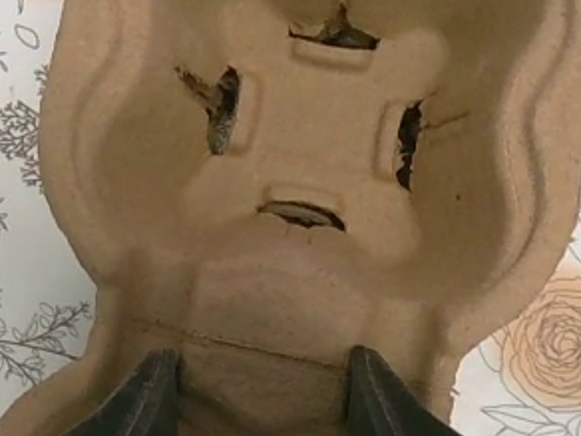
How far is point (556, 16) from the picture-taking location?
0.15 metres

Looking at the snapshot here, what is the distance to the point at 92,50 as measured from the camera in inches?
5.92

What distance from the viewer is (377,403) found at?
113 mm

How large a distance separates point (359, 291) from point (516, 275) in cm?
2.9

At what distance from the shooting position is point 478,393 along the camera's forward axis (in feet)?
0.73

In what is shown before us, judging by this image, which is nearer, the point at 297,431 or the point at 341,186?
the point at 297,431

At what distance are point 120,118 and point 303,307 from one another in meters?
0.05

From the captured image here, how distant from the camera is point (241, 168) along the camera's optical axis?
18.5 cm

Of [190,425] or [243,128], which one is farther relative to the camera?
[243,128]

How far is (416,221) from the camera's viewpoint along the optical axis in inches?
7.10

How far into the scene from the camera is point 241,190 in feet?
0.60

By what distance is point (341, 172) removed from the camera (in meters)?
0.19

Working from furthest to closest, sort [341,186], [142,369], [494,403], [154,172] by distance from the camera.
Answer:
[494,403], [341,186], [154,172], [142,369]

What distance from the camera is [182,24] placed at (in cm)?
16.9

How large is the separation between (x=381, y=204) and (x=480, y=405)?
2.94 inches

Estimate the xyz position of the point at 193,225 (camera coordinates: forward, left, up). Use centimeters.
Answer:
(16.9, 2.1, -0.2)

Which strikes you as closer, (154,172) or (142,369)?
(142,369)

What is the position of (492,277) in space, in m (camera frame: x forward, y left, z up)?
(0.145, -0.037, -0.011)

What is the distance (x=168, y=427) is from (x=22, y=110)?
0.462 ft

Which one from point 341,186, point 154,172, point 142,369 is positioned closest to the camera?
point 142,369

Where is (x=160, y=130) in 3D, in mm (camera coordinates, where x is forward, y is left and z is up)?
(165, 27, 18)

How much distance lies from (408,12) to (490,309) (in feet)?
0.24
